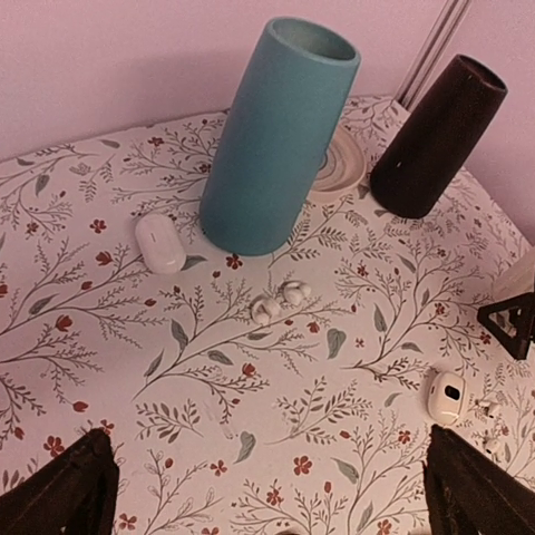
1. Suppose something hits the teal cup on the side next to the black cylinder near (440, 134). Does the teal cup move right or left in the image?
Left.
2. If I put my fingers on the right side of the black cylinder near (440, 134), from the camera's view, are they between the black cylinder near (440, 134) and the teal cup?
No.
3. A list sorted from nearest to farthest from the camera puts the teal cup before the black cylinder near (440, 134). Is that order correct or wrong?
Correct.
